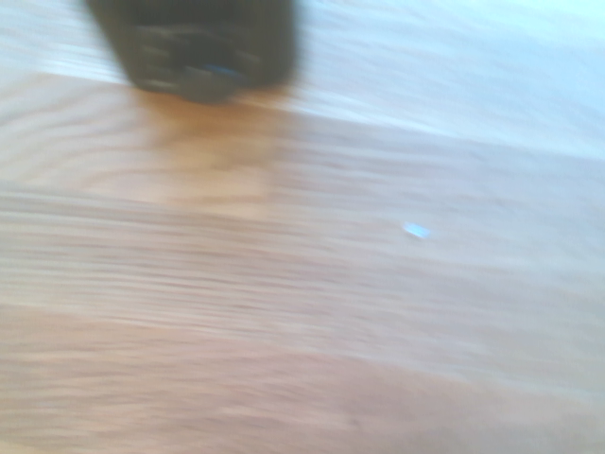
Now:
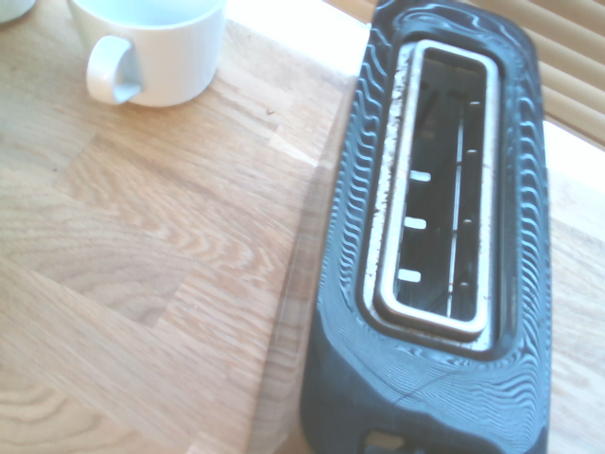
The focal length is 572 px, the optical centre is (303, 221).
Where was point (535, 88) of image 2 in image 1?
out of view
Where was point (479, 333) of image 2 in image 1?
out of view
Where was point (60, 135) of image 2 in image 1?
out of view
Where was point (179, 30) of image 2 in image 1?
out of view
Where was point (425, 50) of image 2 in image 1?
out of view
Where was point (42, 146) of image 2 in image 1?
out of view
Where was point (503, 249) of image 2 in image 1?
out of view
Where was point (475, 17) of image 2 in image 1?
out of view
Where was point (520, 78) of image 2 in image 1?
out of view
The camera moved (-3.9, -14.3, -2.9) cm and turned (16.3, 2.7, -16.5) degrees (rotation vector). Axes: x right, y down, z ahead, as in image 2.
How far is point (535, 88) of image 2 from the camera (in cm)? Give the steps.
Match in image 1: out of view, so can't triangulate
Depth ≈ 24.4 cm
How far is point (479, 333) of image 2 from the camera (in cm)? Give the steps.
Match in image 1: out of view, so can't triangulate
Depth ≈ 18.8 cm
